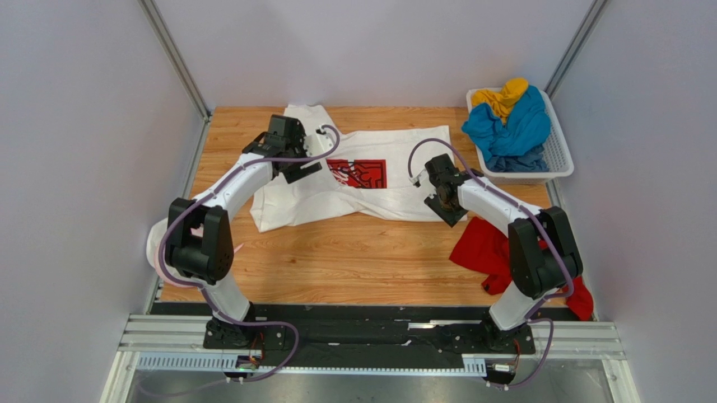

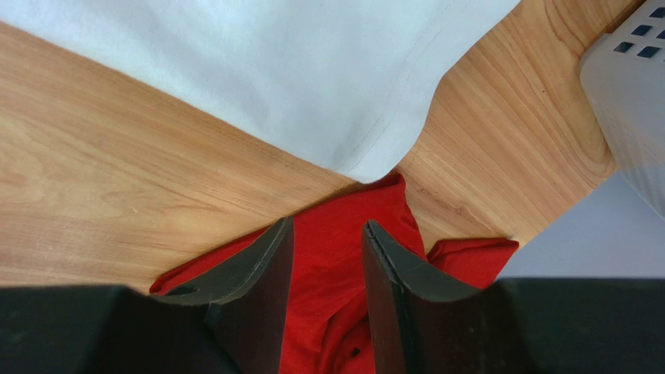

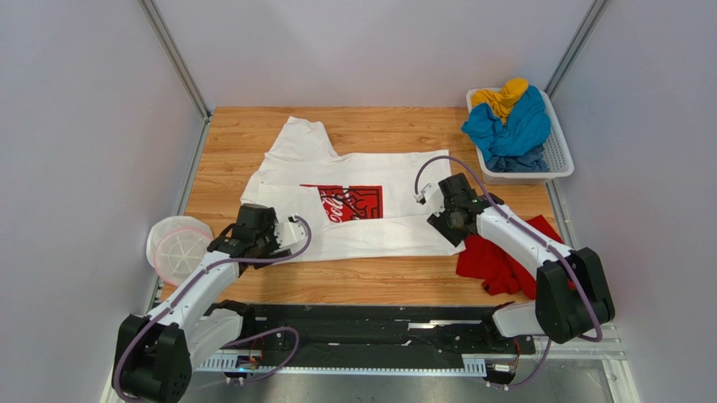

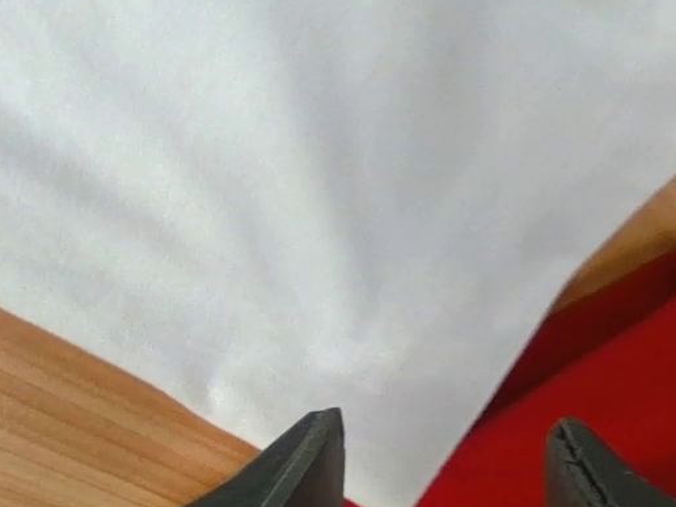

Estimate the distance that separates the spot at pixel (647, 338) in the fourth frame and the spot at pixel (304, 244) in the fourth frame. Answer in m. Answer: Approx. 0.086 m
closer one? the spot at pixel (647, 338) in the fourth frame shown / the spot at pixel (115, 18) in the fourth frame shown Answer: The spot at pixel (115, 18) in the fourth frame shown
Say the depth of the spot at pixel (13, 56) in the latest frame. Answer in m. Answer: Approx. 0.153 m
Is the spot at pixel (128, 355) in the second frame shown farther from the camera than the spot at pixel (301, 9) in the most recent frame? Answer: No
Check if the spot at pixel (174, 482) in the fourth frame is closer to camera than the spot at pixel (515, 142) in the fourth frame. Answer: No
